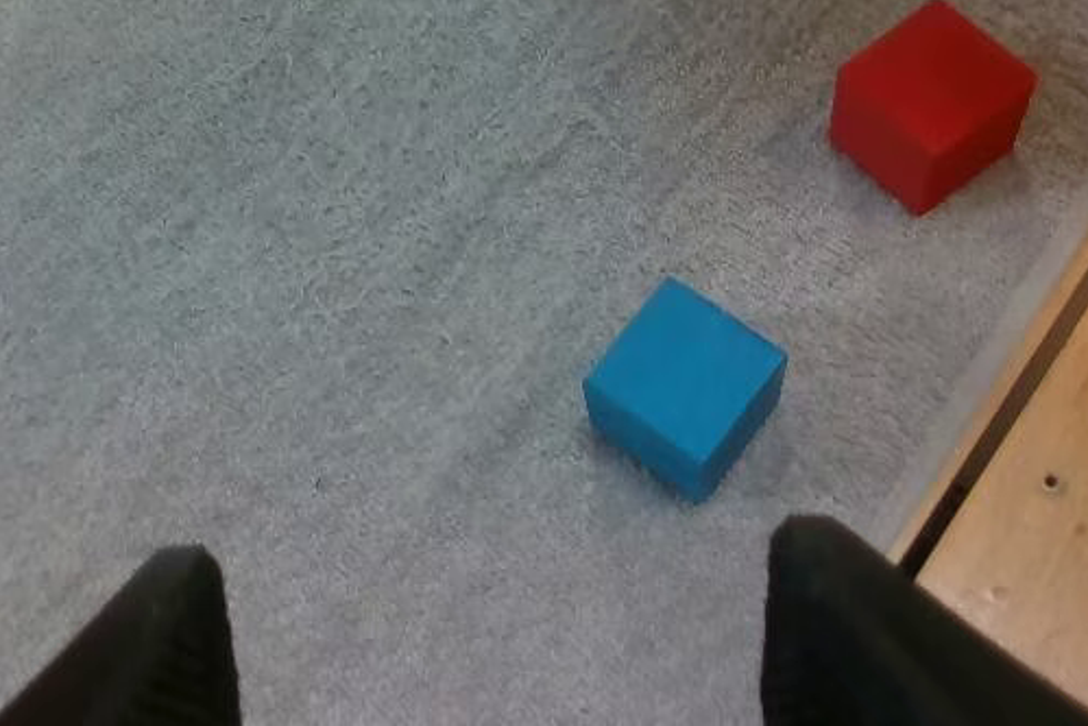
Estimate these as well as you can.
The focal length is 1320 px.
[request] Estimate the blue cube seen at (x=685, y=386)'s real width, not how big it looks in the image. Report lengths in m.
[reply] approx. 0.045 m
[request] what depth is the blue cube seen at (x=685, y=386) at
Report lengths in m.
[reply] approx. 0.357 m
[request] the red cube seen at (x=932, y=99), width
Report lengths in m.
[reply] approx. 0.054 m
